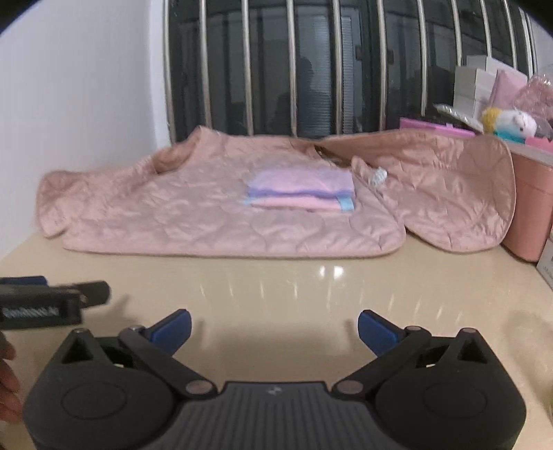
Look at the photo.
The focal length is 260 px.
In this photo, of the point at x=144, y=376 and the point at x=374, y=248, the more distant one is the point at x=374, y=248.
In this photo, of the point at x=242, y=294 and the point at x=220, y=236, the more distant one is the point at x=220, y=236.
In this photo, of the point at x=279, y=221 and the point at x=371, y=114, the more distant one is the point at x=371, y=114.
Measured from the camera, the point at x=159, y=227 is 12.6 in away.
